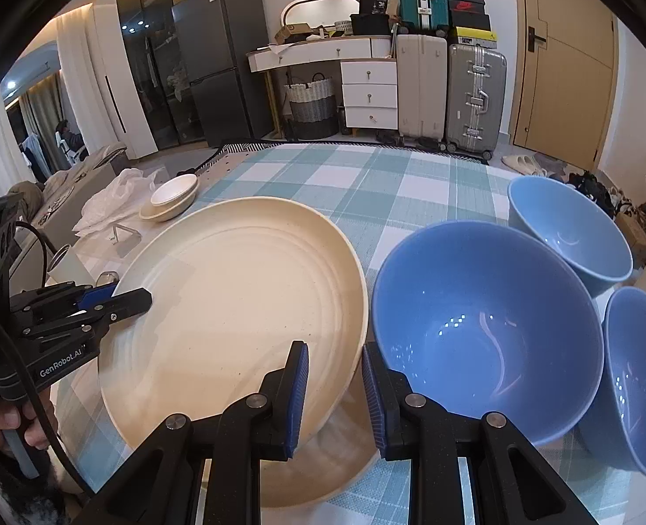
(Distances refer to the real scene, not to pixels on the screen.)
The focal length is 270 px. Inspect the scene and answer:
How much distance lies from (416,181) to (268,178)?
285 mm

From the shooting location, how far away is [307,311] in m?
0.183

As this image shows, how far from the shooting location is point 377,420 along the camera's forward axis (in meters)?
0.073

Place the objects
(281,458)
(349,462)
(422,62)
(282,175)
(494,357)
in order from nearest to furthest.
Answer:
(281,458) < (349,462) < (494,357) < (282,175) < (422,62)

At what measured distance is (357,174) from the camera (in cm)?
48.1

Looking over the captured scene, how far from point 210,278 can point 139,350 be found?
0.086 m

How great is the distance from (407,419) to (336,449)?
5.38 inches

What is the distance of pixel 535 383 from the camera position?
0.512 ft

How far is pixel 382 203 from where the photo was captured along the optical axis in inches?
15.80

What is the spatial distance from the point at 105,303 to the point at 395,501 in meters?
0.270

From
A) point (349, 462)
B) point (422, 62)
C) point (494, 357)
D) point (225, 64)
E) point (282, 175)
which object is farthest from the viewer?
point (225, 64)

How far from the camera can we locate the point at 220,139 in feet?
7.246

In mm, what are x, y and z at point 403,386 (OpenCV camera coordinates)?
(27, 42, 81)

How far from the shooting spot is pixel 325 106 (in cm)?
183.8

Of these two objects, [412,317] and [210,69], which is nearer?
[412,317]

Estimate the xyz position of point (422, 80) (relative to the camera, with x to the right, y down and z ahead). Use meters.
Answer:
(0.633, -1.220, 1.392)

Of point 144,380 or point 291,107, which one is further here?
point 291,107

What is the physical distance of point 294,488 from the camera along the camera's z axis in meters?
0.139

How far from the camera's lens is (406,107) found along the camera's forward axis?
5.202ft

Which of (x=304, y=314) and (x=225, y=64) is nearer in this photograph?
(x=304, y=314)

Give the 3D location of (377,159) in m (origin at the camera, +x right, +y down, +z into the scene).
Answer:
(0.109, -0.215, 0.520)

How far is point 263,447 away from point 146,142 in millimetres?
3643

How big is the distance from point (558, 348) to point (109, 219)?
44.26 inches
